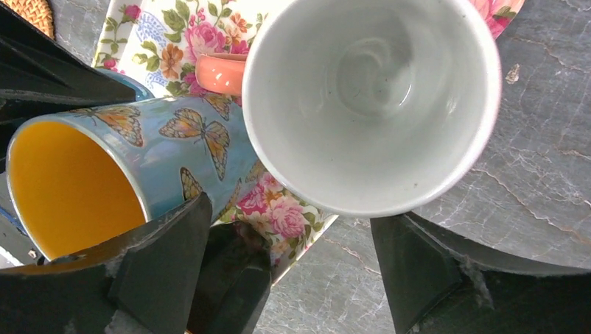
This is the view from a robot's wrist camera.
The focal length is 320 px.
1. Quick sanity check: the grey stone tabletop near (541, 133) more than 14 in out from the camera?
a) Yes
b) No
b
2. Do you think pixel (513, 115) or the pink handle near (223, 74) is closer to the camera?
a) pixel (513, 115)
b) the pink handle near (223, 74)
b
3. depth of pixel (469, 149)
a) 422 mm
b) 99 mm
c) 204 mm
b
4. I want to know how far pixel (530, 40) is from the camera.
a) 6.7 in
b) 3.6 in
a
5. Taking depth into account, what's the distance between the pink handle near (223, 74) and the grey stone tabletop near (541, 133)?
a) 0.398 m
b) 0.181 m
b
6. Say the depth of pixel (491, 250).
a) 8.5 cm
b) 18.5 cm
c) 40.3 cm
a
